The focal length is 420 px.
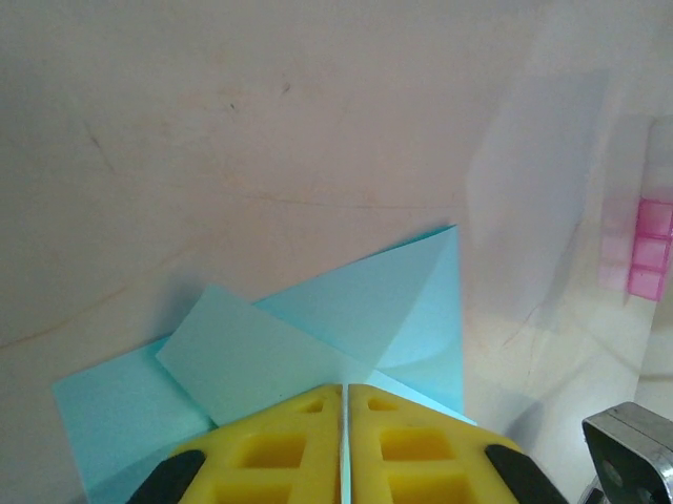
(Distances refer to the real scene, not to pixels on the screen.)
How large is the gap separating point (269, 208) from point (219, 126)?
0.054 ft

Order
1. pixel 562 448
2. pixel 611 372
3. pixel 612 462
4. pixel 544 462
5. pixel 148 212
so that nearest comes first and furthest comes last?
pixel 148 212 < pixel 612 462 < pixel 544 462 < pixel 562 448 < pixel 611 372

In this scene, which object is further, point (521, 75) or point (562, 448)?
point (562, 448)

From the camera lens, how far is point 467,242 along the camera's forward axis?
0.13 metres

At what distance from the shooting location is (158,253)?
61mm

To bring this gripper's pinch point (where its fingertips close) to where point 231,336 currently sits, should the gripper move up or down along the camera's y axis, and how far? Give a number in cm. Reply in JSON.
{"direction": "up", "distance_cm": 2.0}

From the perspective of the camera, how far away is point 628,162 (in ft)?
0.85

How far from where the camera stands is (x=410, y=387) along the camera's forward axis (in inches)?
4.65

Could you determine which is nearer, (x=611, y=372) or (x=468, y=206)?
(x=468, y=206)

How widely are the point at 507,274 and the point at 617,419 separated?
8.0 centimetres

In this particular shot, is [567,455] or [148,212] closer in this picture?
[148,212]

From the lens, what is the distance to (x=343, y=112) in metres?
0.08

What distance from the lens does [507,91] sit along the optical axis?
127 millimetres

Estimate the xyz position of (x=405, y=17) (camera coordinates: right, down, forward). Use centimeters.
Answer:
(1.5, -5.0, 8.8)

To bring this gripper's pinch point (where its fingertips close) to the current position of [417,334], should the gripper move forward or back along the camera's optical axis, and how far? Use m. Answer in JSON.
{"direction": "forward", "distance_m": 0.022}

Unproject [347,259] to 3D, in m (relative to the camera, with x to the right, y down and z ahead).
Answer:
(0.002, 0.002, 0.090)

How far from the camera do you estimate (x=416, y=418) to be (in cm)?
7.2

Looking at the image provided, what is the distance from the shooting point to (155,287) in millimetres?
61

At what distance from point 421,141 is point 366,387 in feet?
0.19

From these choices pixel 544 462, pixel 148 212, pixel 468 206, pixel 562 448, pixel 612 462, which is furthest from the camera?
pixel 562 448

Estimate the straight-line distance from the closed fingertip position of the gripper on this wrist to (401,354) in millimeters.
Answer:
24

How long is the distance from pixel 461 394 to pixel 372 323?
2.61 inches

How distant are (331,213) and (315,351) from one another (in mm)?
29

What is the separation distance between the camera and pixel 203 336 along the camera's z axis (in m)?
0.07

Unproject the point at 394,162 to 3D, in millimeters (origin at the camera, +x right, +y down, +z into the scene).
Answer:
(13, -20, 95)

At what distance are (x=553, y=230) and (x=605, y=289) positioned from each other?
139 millimetres

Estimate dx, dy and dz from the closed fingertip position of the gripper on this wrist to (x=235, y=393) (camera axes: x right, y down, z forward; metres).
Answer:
(-0.020, -0.009, -0.020)
